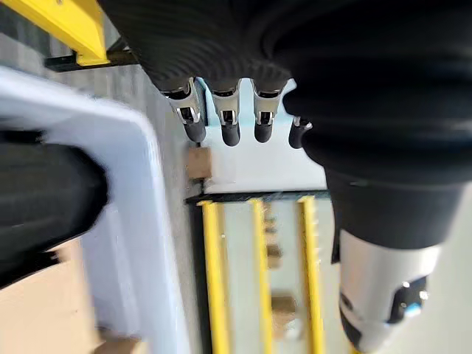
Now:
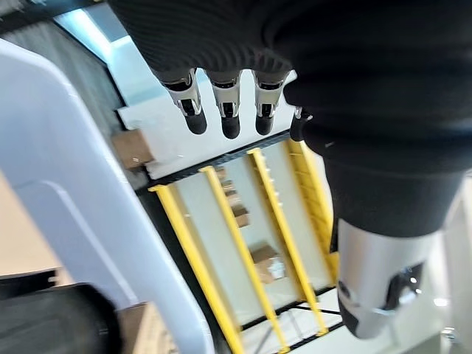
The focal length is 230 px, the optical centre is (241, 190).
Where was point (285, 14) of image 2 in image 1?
on the gripper
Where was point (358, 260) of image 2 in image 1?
on the gripper
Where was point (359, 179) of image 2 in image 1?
on the gripper
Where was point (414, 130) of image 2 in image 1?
on the gripper
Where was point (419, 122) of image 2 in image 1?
on the gripper
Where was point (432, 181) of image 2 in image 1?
on the gripper
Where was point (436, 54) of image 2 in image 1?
on the gripper
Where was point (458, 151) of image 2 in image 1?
on the gripper
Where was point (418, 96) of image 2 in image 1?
on the gripper
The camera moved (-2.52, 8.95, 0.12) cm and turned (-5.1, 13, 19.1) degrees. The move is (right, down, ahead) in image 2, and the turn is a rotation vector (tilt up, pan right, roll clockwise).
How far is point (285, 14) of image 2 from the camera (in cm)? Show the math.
Match in image 1: it moves with the camera, so can't triangulate
Depth by eye: about 5.4 cm
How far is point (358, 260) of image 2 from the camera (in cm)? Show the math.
Match in image 1: it moves with the camera, so can't triangulate
Depth by eye: about 7.4 cm
